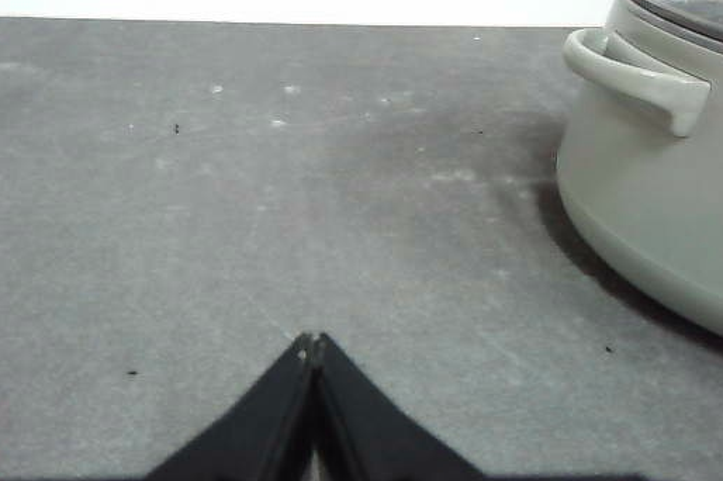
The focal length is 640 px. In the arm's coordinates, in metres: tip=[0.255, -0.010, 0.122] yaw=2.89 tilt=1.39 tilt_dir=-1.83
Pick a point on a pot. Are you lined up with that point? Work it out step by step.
Pot: at (668, 169)
Where the gripper would land if lowered straight down: below the image
Offset right in the image: about 0.160 m
Offset up in the image: about 0.157 m
Image right, in the arm's axes = (cos(yaw), sin(yaw)) = (cos(2.89), sin(2.89)) = (-0.969, 0.249)
Image up, in the arm's axes = (-sin(yaw), cos(yaw)) = (-0.249, -0.969)
Move = offset right * image right + offset up * image up = 0.160 * (-0.969, 0.249) + 0.157 * (-0.249, -0.969) = (-0.194, -0.112) m
Goal = tip + move = (0.255, -0.010) + (-0.194, -0.112) = (0.061, -0.122) m
Length of the move = sqrt((-0.194)^2 + (-0.112)^2) = 0.224 m
Lined up (within 0.02 m)? 0.224 >= 0.02, so no
